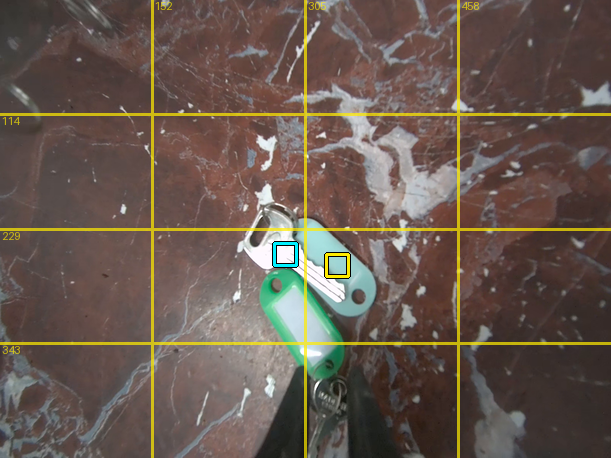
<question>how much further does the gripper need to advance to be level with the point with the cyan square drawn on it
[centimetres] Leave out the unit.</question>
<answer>3.9</answer>
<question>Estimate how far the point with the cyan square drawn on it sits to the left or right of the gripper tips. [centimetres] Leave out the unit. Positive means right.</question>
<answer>-1.7</answer>
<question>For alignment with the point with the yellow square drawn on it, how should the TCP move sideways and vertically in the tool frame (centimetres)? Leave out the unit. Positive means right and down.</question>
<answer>0.7, -2.4</answer>
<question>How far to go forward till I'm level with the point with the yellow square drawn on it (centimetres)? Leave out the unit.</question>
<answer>3.3</answer>
